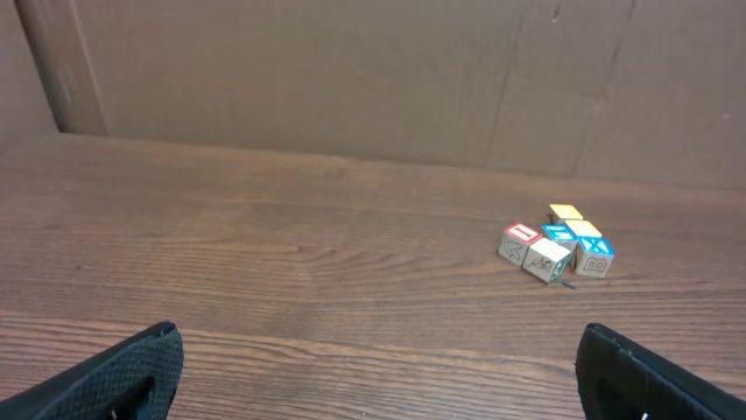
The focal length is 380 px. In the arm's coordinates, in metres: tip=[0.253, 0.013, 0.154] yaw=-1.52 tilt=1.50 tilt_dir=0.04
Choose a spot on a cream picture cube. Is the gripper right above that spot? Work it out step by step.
Cream picture cube: pixel (548, 257)
Where the gripper would land: below the image
Gap right in the image ≈ 0.184 m
Gap up in the image ≈ 0.233 m
Image right, in the arm's axes = (cos(yaw), sin(yaw)) = (cos(-1.52), sin(-1.52)) = (0.051, -0.999)
Image up, in the arm's axes = (-sin(yaw), cos(yaw)) = (0.999, 0.051)
Move = gap right · image right + gap up · image up = 0.184 · (0.051, -0.999) + 0.233 · (0.999, 0.051) = (0.242, -0.172) m
New position = tip + move = (0.253, 0.013) + (0.242, -0.172) = (0.495, -0.159) m
Distance to move = √(0.242² + (-0.172)²) = 0.297 m
Lined up (within 0.02 m)? 0.297 ≥ 0.02, so no
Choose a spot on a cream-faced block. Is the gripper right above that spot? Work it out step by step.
Cream-faced block: pixel (563, 211)
Where the gripper would land: below the image
Gap right in the image ≈ 0.236 m
Gap up in the image ≈ 0.320 m
Image right, in the arm's axes = (cos(yaw), sin(yaw)) = (cos(-1.52), sin(-1.52)) = (0.051, -0.999)
Image up, in the arm's axes = (-sin(yaw), cos(yaw)) = (0.999, 0.051)
Move = gap right · image right + gap up · image up = 0.236 · (0.051, -0.999) + 0.320 · (0.999, 0.051) = (0.332, -0.219) m
New position = tip + move = (0.253, 0.013) + (0.332, -0.219) = (0.585, -0.206) m
Distance to move = √(0.332² + (-0.219)²) = 0.398 m
Lined up (within 0.02 m)? 0.398 ≥ 0.02, so no
